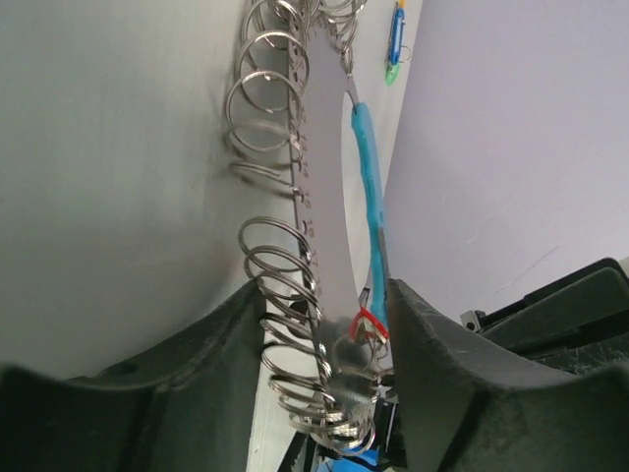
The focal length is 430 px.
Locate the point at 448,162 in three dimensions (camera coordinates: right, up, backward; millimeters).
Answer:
(228, 124, -709)

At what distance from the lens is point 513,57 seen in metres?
0.653

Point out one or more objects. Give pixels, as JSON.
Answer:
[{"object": "keyring", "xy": [369, 177]}]

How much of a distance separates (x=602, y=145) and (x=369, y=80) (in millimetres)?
515

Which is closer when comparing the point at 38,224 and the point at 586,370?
the point at 38,224

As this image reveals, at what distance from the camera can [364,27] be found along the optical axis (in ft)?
0.910

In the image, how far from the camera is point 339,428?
0.143m

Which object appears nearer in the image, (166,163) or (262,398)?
(166,163)

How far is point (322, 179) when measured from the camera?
14.9 cm

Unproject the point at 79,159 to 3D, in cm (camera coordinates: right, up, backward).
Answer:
(-4.0, 1.3, -7.3)

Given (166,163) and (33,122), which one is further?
(166,163)

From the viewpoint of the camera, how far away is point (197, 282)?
125mm

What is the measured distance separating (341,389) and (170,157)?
0.308 ft

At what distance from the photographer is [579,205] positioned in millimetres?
671

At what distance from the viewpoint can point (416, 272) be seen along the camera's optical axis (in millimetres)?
763

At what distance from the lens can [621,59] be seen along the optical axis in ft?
2.020

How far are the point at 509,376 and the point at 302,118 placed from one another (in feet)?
0.327

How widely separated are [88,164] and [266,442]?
0.230 metres
